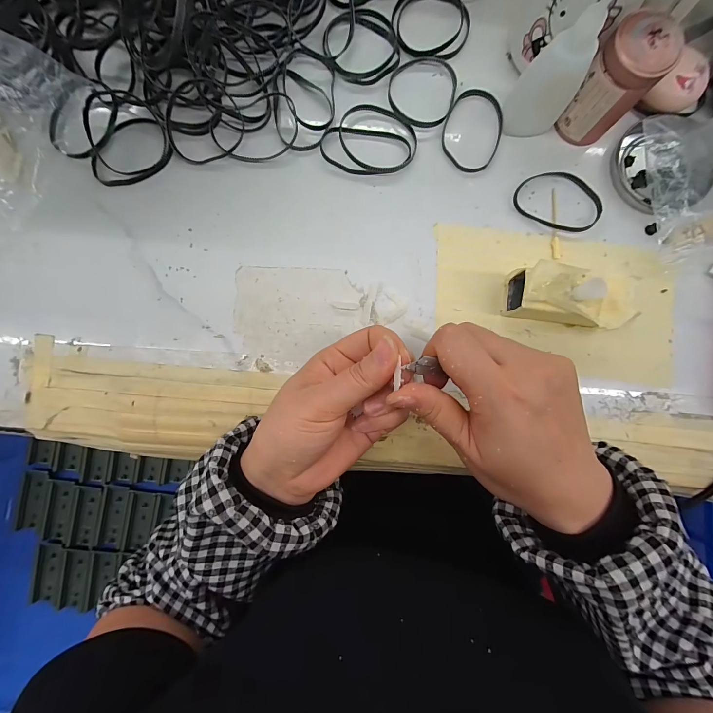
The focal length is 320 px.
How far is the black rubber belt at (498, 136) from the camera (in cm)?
26.4
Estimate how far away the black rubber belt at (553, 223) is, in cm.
26.3
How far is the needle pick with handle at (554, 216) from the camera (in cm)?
26.3
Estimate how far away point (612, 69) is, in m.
0.22
